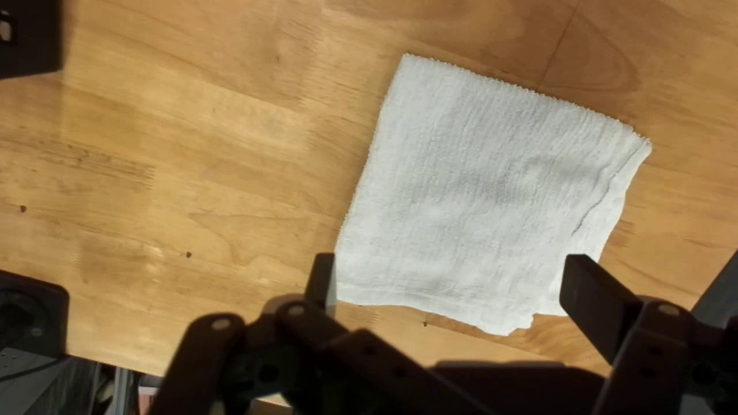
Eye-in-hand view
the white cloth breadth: 22.5 cm.
